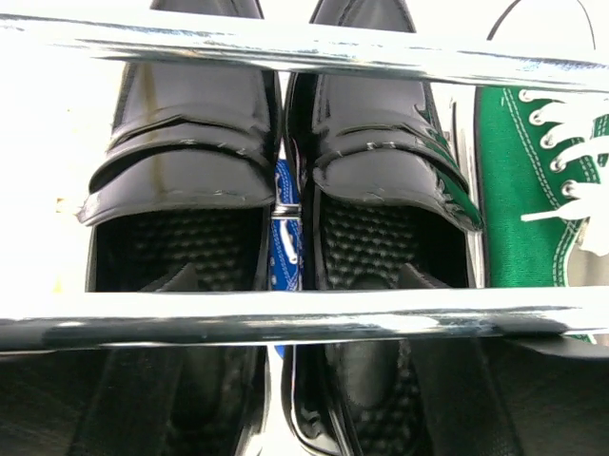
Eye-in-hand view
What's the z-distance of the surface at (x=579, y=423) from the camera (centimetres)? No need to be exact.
Somewhere near 3 centimetres.
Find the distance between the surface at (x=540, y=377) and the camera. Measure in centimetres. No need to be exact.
Estimated at 3 centimetres.
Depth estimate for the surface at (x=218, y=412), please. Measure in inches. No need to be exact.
3 inches, roughly.
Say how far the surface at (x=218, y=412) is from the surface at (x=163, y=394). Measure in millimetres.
roughly 30 millimetres
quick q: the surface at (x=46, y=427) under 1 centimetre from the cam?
Nope.
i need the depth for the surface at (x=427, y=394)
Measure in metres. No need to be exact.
Roughly 0.05 metres.
